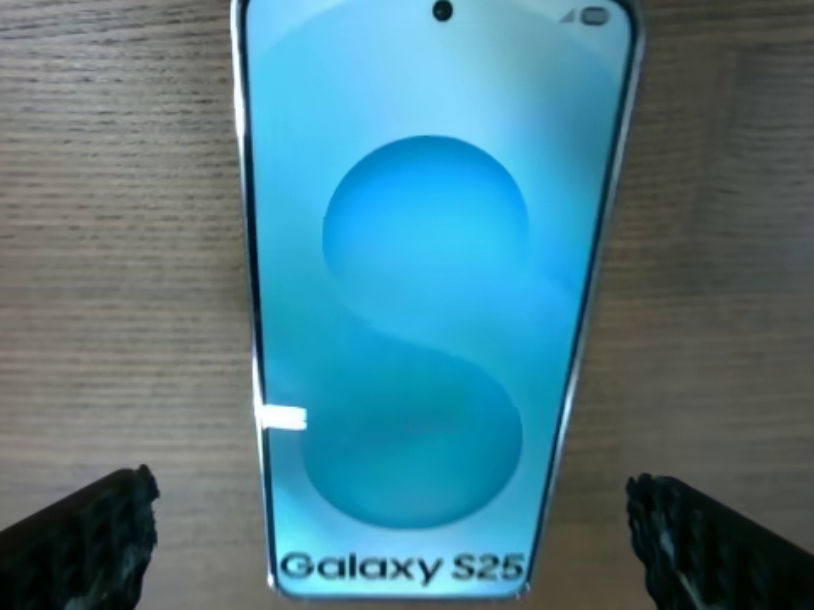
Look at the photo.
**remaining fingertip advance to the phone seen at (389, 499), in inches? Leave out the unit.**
1.1

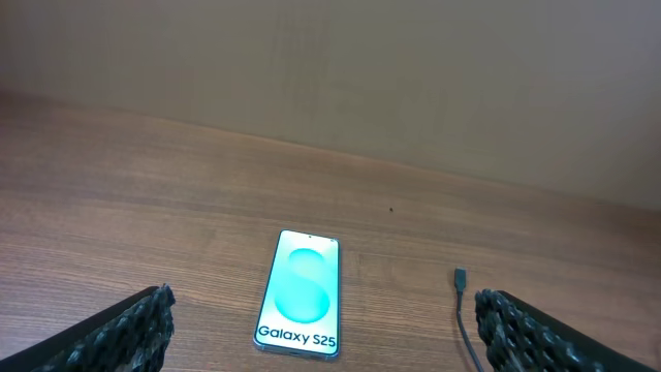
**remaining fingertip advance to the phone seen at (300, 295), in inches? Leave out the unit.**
6.4

